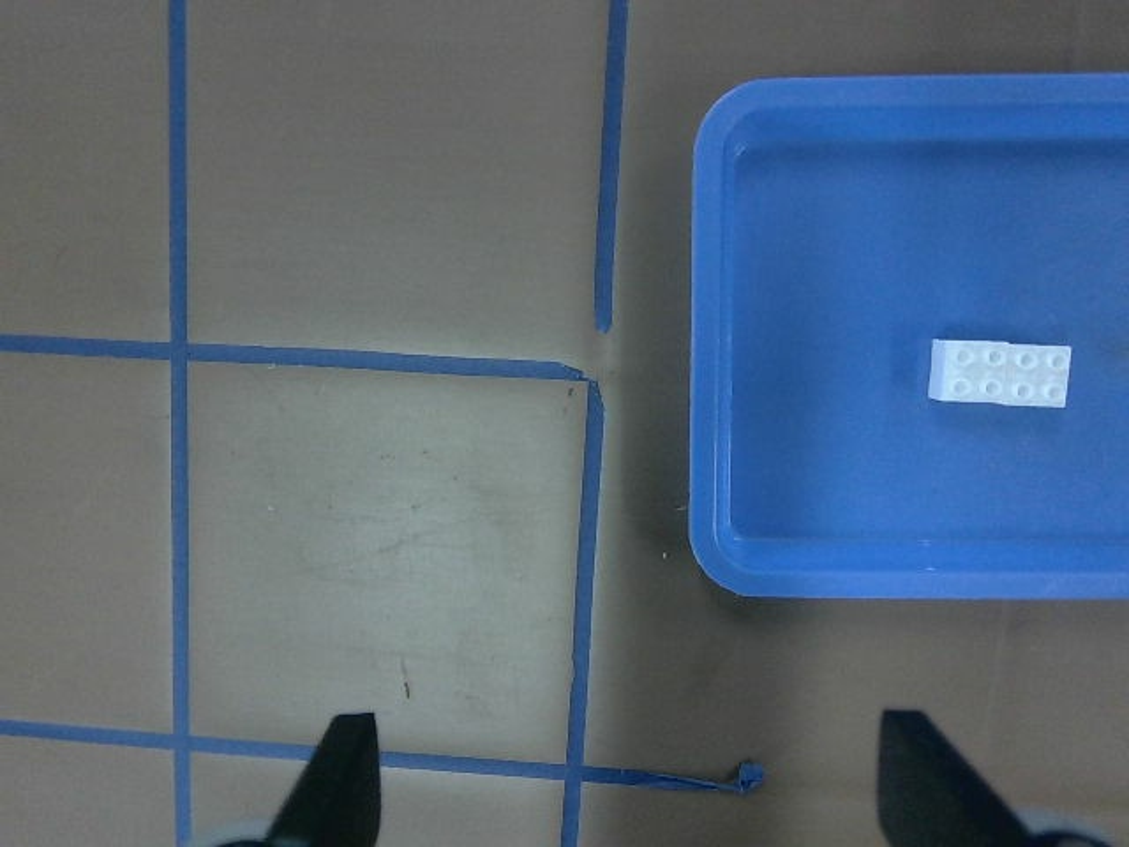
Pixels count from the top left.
Input: Hey, how wide's the block at pixel x=1002, y=373?
Output: 3 centimetres
Input: depth from camera for the tray at pixel x=881, y=572
Output: 44 centimetres
Input: So how far away from us is the block at pixel x=1002, y=373 in this picture?
Output: 43 centimetres
